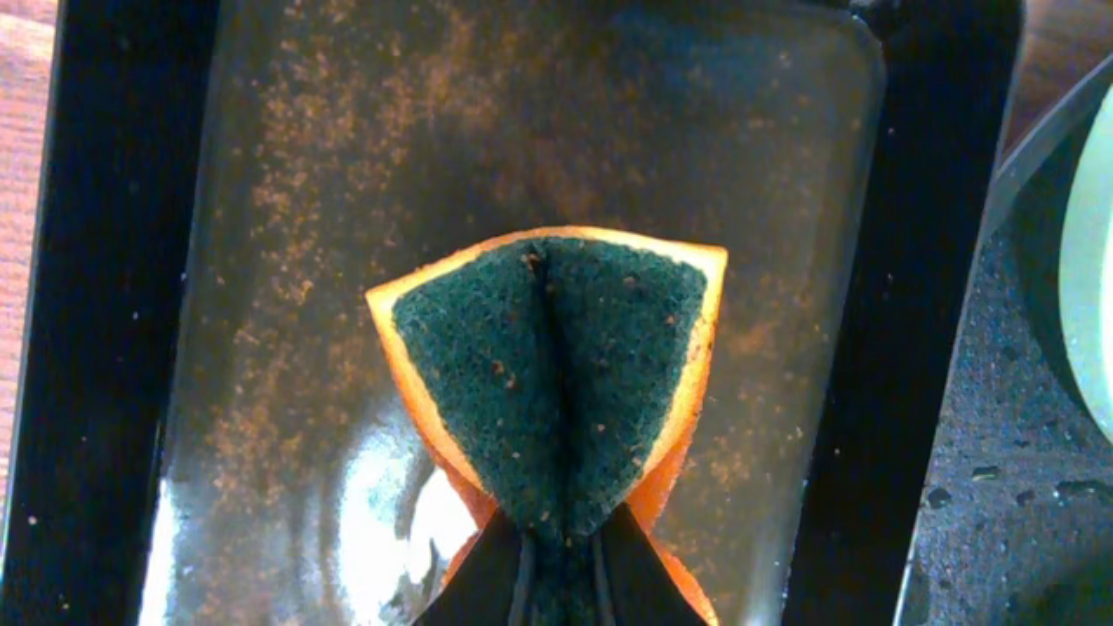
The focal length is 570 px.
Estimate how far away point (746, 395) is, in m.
0.16
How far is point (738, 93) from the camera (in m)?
0.15
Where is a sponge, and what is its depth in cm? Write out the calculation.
Location: (546, 331)
Endpoints: (524, 231), (650, 526)
Apparent span = √((650 - 524)² + (526 - 231)²) = 321 px
True span ≈ 5.0 cm
Depth = focal length × true span / apparent span = 570 × 5.0 / 321 = 8.9 cm
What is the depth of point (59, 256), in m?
0.11
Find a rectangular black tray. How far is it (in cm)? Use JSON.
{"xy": [133, 98], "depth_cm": 11.8}
